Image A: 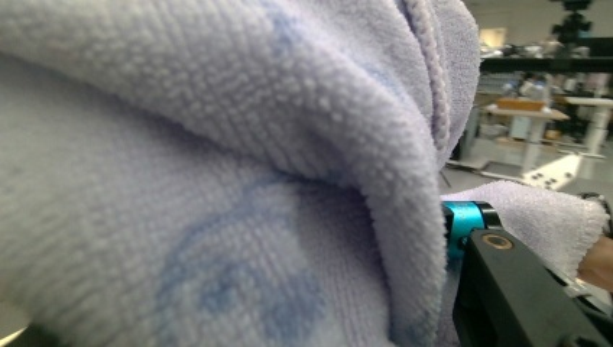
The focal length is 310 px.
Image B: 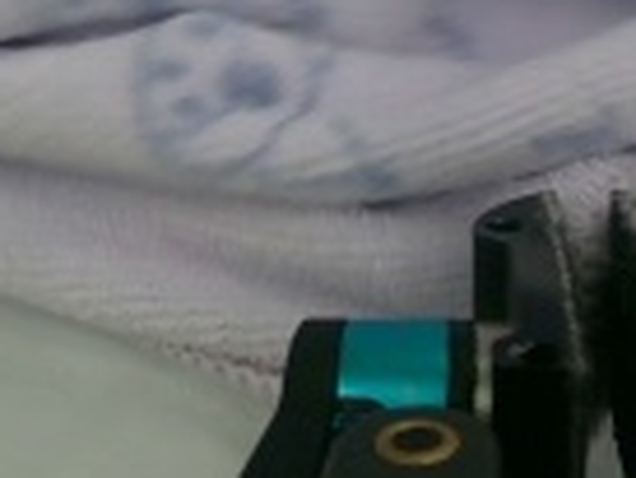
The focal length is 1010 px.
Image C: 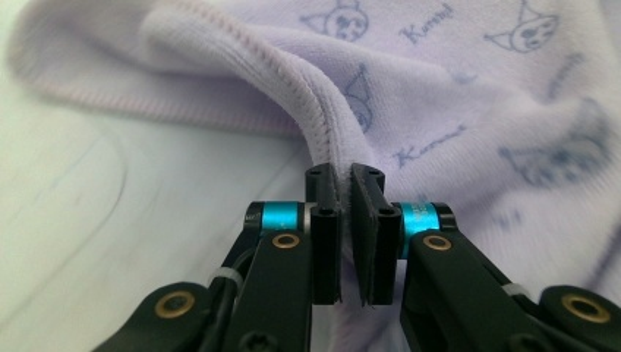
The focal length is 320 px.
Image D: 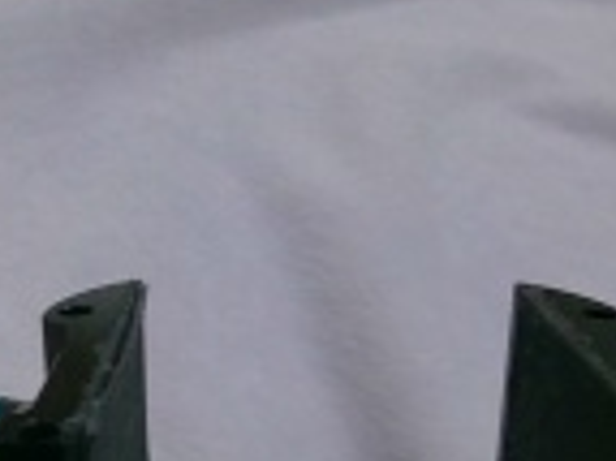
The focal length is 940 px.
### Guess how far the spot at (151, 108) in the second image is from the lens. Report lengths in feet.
Around 0.4 ft.

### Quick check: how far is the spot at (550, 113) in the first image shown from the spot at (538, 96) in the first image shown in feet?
Around 0.6 ft.

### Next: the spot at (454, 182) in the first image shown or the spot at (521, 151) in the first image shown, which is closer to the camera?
The spot at (454, 182) in the first image shown.

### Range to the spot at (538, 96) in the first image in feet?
Around 9.7 ft.

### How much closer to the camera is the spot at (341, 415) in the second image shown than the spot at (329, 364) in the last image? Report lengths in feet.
0.4 ft.

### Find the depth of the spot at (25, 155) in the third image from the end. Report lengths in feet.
Around 0.4 ft.

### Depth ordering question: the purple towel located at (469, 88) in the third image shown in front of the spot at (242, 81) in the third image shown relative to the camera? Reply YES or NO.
NO.

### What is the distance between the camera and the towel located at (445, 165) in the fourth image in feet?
Around 0.9 ft.

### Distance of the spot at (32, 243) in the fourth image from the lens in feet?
Around 0.6 ft.

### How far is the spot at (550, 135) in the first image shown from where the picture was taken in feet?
Around 11.0 ft.

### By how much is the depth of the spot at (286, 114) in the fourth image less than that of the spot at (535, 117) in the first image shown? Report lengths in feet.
9.1 ft.

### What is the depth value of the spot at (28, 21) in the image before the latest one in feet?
Around 0.3 ft.

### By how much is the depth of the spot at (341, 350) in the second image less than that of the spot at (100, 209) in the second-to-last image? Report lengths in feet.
0.1 ft.

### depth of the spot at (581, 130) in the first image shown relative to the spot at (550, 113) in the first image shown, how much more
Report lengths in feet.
Around 1.8 ft.

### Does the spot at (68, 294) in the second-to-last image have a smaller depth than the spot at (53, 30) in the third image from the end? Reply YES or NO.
YES.

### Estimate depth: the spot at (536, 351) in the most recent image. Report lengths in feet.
Around 0.3 ft.

